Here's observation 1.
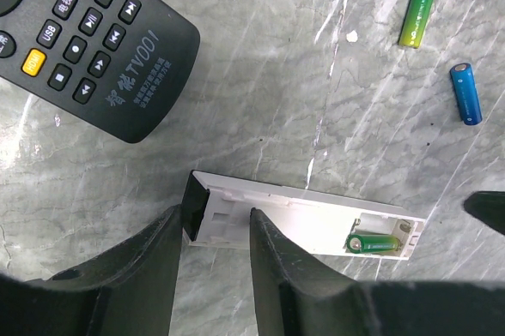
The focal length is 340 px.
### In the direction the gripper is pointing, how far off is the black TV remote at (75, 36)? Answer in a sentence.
Along the gripper's pointing direction, the black TV remote at (75, 36) lies ahead of the fingertips by 0.015 m.

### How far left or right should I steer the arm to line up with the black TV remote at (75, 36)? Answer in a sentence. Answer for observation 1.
The left/right displacement of the black TV remote at (75, 36) relative to the tool tip is 0.040 m to the left.

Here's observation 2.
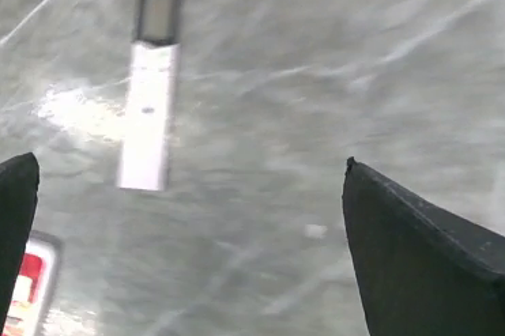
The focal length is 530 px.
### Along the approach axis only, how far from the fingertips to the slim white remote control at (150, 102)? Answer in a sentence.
The fingertips would draw even with the slim white remote control at (150, 102) after a forward move of 0.154 m.

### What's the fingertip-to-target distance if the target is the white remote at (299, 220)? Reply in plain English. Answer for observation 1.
Distance from the fingertips to the white remote at (299, 220): 0.043 m.

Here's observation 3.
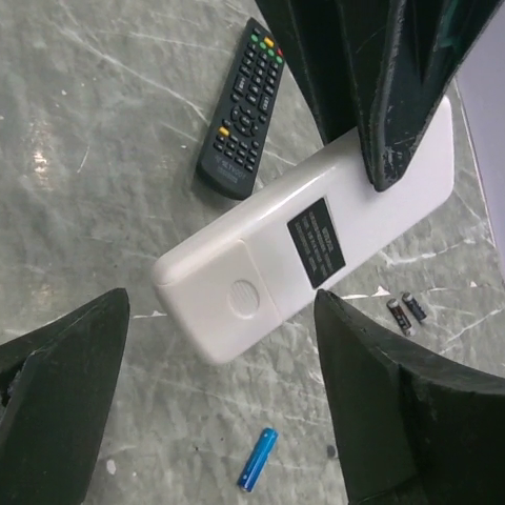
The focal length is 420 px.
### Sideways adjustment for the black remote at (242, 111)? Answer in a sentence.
Measured left/right from the fingertips, the black remote at (242, 111) sits 0.010 m to the right.

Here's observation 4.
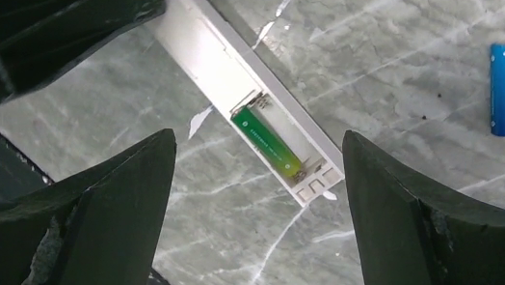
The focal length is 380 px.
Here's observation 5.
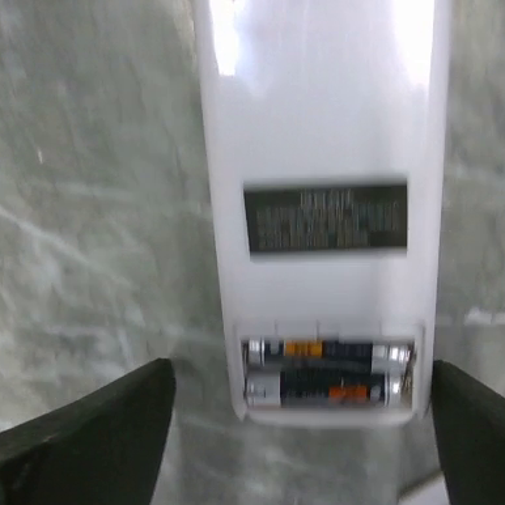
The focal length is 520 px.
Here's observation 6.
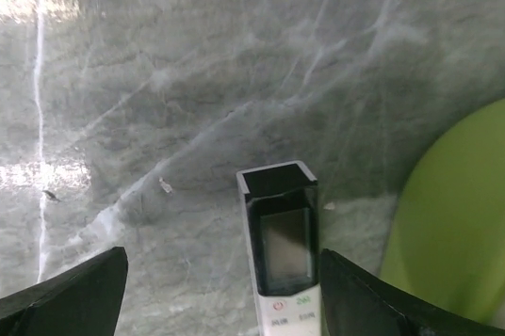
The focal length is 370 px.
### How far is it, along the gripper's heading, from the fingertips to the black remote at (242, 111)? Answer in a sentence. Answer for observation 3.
The gripper's remaining advance to be level with the black remote at (242, 111) is 0.214 m.

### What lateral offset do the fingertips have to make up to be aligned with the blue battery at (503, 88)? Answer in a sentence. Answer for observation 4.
The off-center distance of the blue battery at (503, 88) from the gripper centerline is 0.110 m to the right.

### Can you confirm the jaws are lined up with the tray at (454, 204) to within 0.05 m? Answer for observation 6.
no

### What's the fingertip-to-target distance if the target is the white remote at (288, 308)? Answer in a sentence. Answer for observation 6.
The straight-line distance between the gripper tips and the white remote at (288, 308) is 0.044 m.

